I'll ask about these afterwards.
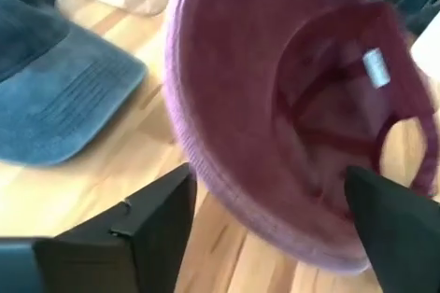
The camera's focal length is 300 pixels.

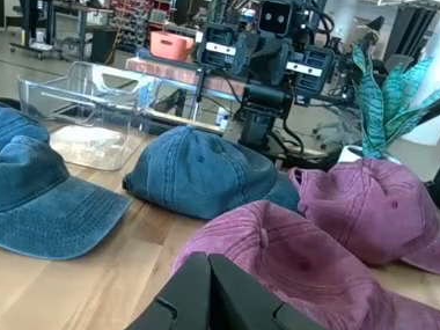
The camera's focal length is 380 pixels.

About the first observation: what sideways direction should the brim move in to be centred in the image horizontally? Right
